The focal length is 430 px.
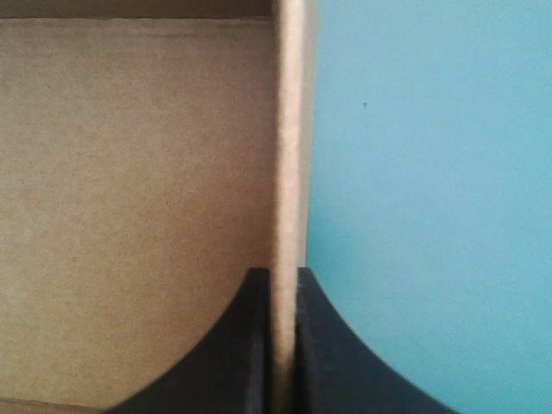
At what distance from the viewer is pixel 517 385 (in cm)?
23.2

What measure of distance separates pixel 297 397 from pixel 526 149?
8.17 inches

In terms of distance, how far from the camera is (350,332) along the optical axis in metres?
0.086

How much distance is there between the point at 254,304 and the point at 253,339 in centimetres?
1.4

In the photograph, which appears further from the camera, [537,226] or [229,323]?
[537,226]

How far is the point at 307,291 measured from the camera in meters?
0.103

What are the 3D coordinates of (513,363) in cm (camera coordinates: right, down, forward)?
(12.9, 9.6, 23.2)

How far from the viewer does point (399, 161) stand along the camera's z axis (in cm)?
23.1

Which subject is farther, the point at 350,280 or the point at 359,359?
the point at 350,280

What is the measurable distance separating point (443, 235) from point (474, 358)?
68 mm

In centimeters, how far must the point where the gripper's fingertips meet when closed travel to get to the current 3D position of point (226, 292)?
6.5

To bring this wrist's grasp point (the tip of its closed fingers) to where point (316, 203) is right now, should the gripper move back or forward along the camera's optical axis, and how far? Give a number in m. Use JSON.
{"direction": "forward", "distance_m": 0.107}

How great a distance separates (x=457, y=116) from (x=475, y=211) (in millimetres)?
53

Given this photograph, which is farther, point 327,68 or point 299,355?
point 327,68

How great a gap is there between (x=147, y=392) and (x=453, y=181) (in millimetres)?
206

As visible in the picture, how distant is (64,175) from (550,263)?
0.820 ft

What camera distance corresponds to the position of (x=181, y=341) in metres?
0.186

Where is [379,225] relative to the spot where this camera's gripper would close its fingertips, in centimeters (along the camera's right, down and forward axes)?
(5.5, -1.1, 10.8)

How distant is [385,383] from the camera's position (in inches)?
2.68

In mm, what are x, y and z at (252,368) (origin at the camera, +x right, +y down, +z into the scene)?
(-4, 31, 72)

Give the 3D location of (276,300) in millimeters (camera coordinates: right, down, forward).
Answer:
(0, 25, 94)

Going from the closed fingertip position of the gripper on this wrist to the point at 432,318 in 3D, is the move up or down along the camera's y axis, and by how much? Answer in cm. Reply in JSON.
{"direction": "down", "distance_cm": 3.9}

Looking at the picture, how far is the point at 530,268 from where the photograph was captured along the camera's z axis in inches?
9.19

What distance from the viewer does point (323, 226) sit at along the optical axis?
23.0 centimetres

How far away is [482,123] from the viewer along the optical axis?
0.762 feet
